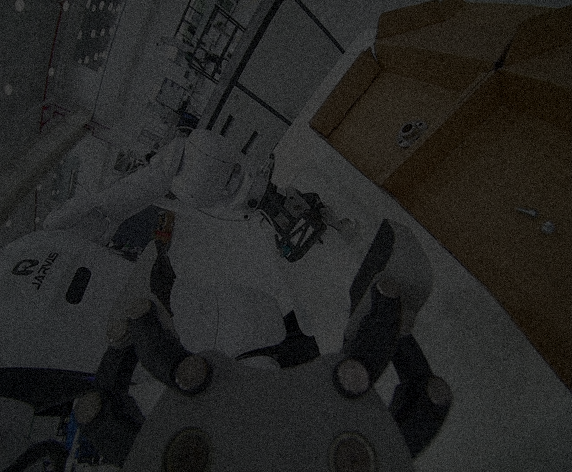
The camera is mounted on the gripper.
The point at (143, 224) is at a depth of 3.9 metres.
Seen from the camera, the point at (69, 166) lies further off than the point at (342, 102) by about 4.5 metres.
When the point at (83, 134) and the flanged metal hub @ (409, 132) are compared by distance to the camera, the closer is the flanged metal hub @ (409, 132).
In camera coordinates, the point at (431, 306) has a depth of 0.3 metres.
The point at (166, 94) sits 4.0 metres from the camera.
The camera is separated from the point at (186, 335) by 0.4 metres.
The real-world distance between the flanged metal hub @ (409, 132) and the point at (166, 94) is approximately 4.9 metres.
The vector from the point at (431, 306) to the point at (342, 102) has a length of 0.5 metres.
